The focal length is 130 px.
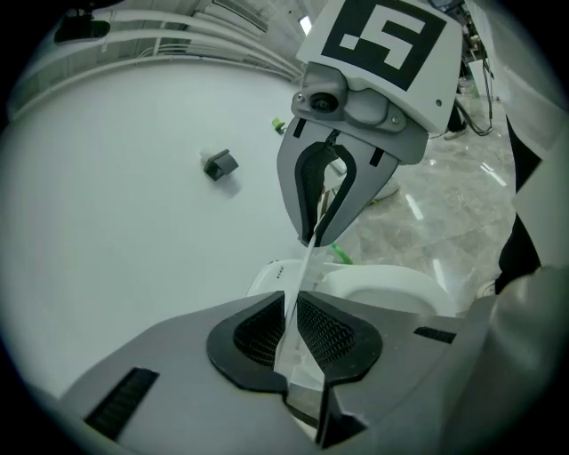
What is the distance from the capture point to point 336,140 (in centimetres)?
9.1

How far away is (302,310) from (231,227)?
0.701 m

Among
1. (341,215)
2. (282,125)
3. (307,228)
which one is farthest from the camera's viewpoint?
(282,125)

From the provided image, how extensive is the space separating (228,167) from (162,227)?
463mm

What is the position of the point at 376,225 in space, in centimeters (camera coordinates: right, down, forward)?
(69.0, -0.9, 93.3)

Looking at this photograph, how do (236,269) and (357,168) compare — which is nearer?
(357,168)

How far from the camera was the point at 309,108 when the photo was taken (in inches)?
3.21

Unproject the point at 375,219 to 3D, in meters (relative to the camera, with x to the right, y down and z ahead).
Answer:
(0.707, -0.053, 0.968)

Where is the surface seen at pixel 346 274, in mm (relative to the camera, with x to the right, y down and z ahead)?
(197, 160, 416)

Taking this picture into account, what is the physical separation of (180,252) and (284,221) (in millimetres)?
722

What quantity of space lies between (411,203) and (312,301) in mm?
1160

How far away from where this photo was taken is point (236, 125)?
3.157 feet

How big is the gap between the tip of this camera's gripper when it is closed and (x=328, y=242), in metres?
0.051

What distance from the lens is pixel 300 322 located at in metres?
0.101

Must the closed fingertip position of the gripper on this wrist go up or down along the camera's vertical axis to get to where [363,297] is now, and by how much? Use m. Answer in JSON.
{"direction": "down", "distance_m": 0.159}

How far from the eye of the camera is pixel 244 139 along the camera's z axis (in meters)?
0.978

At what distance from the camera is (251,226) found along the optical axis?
0.814m

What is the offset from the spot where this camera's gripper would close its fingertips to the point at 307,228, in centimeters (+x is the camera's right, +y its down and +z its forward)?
(1.1, -5.1, 2.0)

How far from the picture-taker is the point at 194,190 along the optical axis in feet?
2.017

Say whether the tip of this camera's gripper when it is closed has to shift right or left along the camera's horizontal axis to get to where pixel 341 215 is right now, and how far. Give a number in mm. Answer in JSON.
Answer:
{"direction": "right", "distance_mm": 38}

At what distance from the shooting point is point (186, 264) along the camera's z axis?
1.654ft

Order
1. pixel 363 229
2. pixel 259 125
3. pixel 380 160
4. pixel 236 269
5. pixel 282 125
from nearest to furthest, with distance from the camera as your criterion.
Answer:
1. pixel 380 160
2. pixel 236 269
3. pixel 363 229
4. pixel 259 125
5. pixel 282 125

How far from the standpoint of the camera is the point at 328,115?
0.257 feet

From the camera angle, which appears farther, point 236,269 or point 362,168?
point 236,269

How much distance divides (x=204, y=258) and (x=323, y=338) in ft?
2.137

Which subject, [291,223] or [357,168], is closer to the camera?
[357,168]

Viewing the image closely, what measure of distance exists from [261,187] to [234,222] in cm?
37.6
